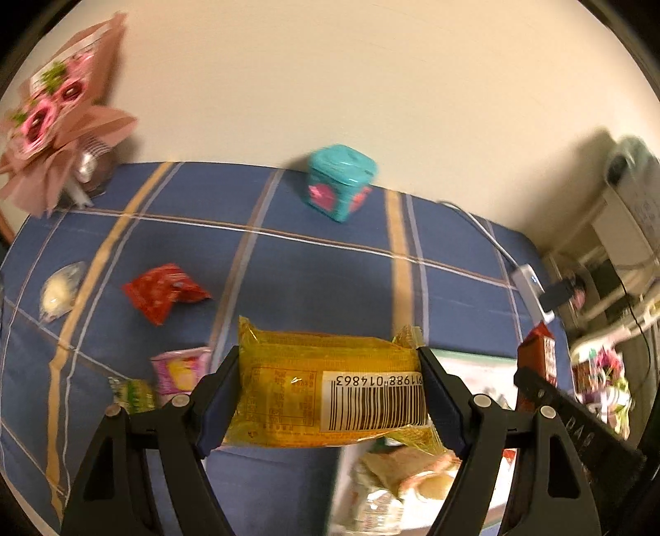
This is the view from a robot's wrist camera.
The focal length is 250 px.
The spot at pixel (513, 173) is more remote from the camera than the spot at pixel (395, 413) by 27.1 centimeters.
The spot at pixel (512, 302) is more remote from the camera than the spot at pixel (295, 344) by 25.3 centimeters.
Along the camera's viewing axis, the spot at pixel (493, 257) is 39.6 centimeters out.
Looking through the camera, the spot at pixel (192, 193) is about 33.9 centimeters away.
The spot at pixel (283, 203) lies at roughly 35.7 centimeters from the camera.
